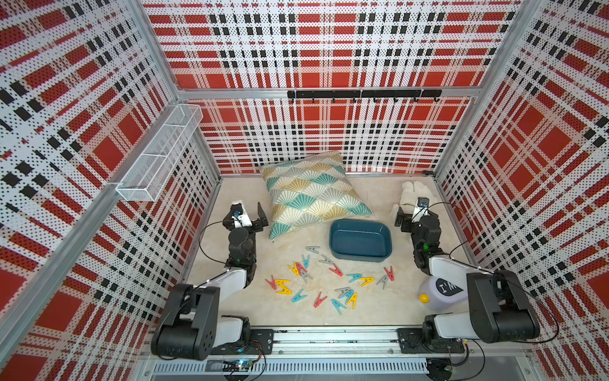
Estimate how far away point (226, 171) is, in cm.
128.9
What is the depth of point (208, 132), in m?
1.080
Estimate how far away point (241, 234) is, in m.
0.662
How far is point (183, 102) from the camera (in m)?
0.925
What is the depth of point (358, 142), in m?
1.159
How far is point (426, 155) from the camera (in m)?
1.201
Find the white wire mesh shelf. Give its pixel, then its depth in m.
(160, 157), 0.766 m
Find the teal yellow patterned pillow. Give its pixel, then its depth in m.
(308, 191), 0.959 m
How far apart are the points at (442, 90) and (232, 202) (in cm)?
87.7
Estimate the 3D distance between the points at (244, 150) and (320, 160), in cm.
39.7
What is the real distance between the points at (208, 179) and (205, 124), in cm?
29.8
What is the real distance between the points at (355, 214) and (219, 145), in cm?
73.9
